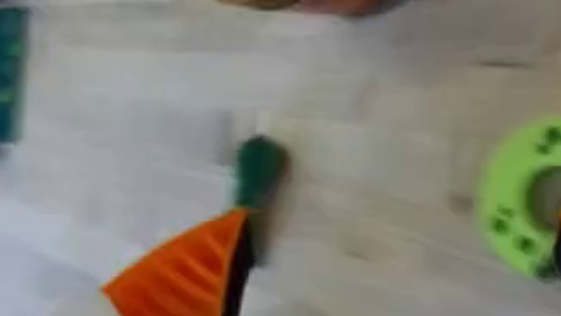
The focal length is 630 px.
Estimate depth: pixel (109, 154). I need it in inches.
Somewhere near 26.7 inches.

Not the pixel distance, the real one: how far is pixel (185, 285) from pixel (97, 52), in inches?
23.2 inches

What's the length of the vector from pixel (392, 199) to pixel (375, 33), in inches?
Close to 4.5 inches.

